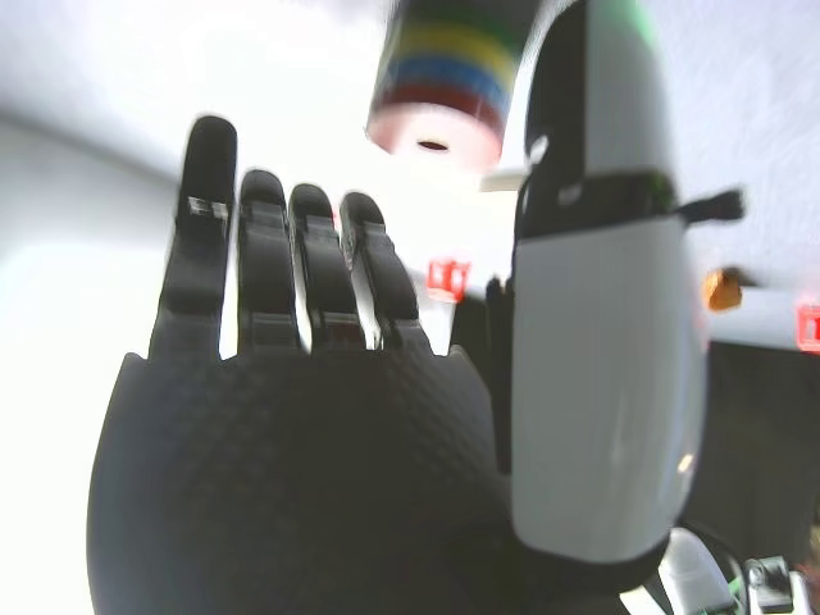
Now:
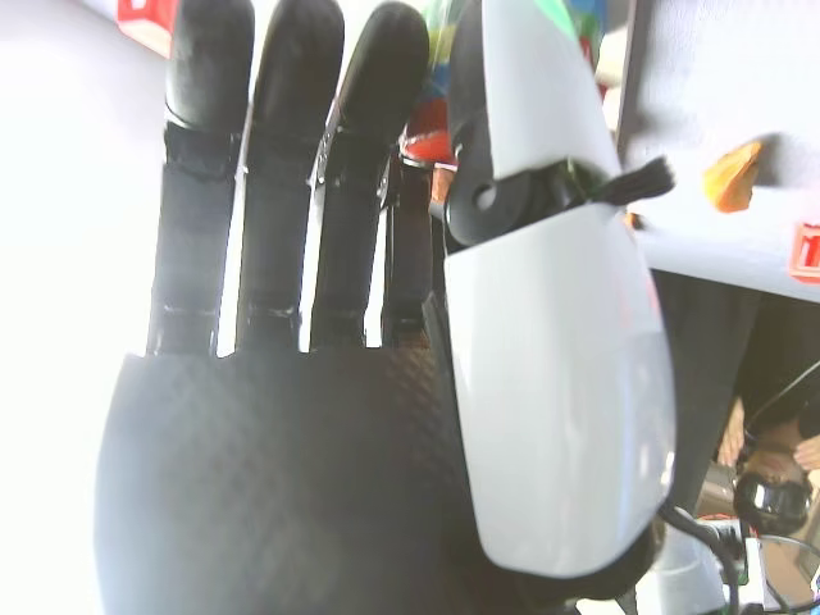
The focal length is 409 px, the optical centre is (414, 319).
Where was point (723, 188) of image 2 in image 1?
[708, 297]
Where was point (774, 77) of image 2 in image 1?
[709, 242]
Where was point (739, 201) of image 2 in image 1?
[729, 302]
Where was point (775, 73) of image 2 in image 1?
[708, 241]
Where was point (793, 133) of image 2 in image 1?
[745, 263]
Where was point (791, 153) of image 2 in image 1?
[752, 272]
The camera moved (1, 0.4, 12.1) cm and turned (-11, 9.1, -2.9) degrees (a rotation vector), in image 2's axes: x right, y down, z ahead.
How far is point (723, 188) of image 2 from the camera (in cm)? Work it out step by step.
Same point in image 1: (708, 297)
Lens distortion: too large to triangulate
Depth ≈ 22.5 cm
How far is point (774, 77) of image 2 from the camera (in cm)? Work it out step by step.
Same point in image 1: (709, 242)
Lens distortion: too large to triangulate
Depth ≈ 15.6 cm
